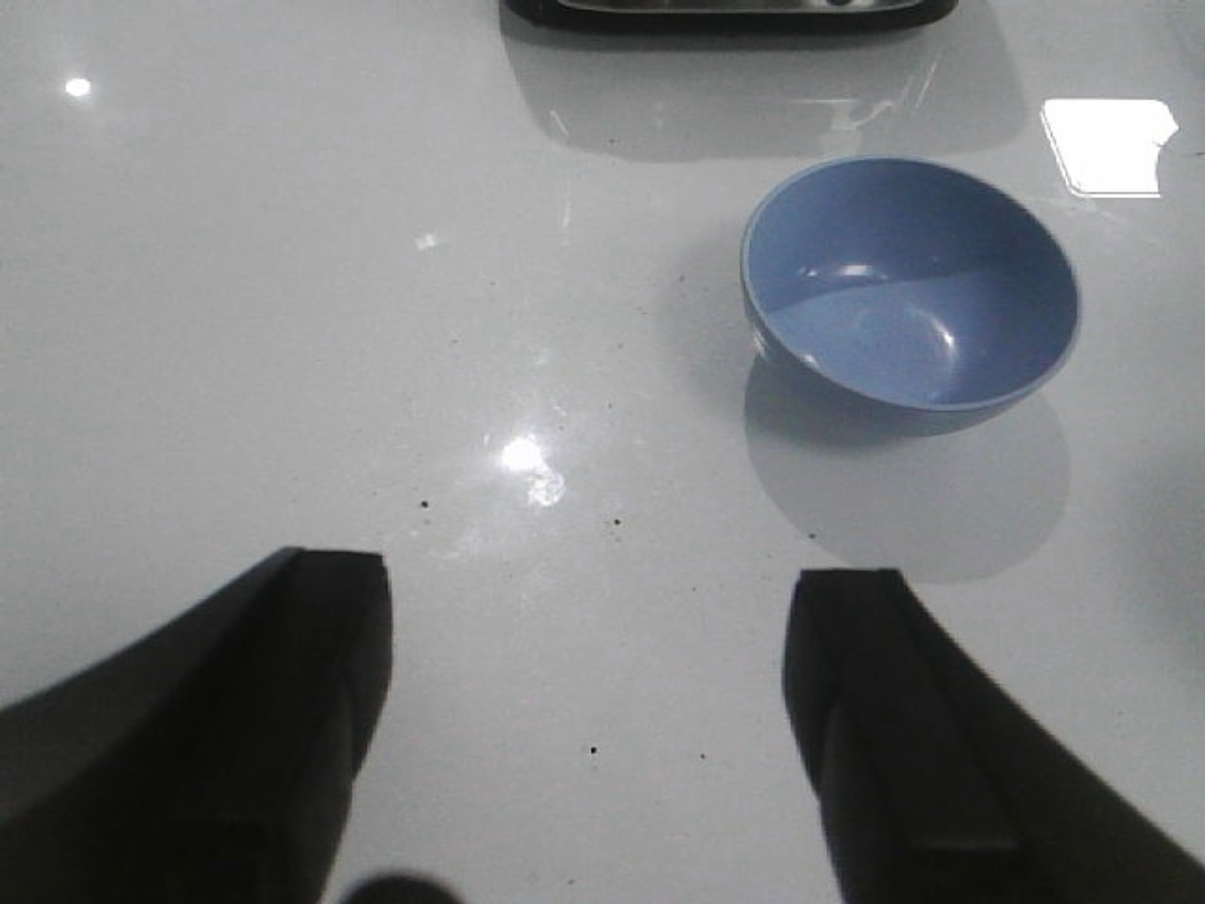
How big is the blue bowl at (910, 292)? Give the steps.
Physical size ≈ 13.1 cm
Opposite edges: (748, 229), (1064, 358)
Size in the image = √((1064 − 748)² + (358 − 229)²) = 341 px
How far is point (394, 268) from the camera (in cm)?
44.1
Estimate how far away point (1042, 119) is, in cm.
50.8
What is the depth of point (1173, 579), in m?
0.359
